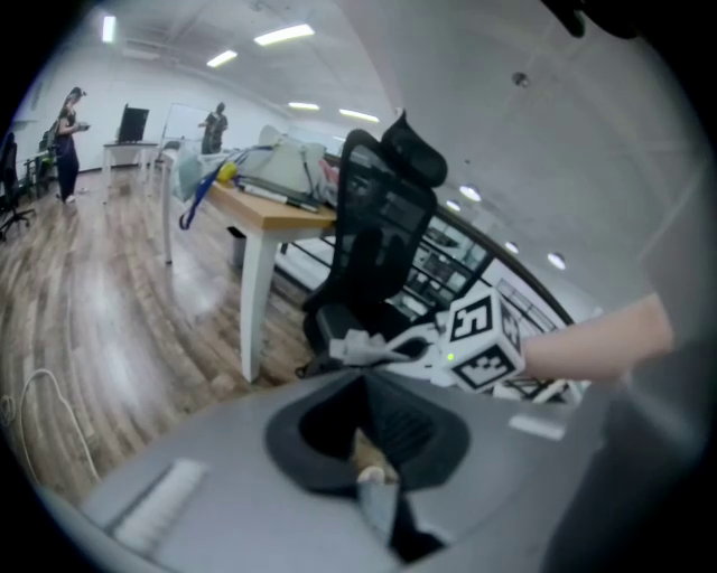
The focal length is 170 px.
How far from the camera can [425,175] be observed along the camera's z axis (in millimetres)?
554

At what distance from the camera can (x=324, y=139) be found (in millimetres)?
4185

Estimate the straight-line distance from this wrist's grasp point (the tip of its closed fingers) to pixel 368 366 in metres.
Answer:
0.155

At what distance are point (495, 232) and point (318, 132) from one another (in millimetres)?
6516

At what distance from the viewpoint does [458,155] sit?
309.9 cm

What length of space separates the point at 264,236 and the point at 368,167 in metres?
0.335

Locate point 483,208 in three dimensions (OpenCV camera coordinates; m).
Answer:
(3.871, -2.454, 4.271)

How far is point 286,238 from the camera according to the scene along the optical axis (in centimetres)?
35.9

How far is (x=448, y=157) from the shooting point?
3.355m

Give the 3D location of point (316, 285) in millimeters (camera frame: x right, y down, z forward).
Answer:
(-339, -10, 1314)

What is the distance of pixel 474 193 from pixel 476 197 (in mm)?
130

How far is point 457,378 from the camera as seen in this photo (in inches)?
5.61

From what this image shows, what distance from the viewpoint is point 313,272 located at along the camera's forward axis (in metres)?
1.411

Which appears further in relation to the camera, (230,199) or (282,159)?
(282,159)

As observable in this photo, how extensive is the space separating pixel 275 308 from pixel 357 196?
924 mm

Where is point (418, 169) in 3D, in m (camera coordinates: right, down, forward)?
(0.219, -0.437, 0.530)

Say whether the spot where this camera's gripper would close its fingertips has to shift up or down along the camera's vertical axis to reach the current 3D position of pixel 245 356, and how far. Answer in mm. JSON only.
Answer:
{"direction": "down", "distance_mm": 199}

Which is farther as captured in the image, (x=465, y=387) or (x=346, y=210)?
(x=346, y=210)

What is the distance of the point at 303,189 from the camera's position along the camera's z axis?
49.2cm

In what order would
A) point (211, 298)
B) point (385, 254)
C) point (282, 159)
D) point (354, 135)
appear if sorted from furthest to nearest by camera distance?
point (211, 298) → point (385, 254) → point (282, 159) → point (354, 135)

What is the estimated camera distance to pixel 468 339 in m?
0.139

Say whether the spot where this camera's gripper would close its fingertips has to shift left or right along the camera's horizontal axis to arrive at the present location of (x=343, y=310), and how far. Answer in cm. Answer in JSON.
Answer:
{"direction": "left", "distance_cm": 4.1}

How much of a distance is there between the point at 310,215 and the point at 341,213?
83 millimetres

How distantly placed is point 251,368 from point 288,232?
21.90 inches

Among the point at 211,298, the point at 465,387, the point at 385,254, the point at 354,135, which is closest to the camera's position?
the point at 465,387

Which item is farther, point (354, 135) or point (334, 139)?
point (334, 139)

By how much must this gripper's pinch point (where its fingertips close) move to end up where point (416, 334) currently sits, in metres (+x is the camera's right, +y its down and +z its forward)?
(0.080, 0.019, 0.137)
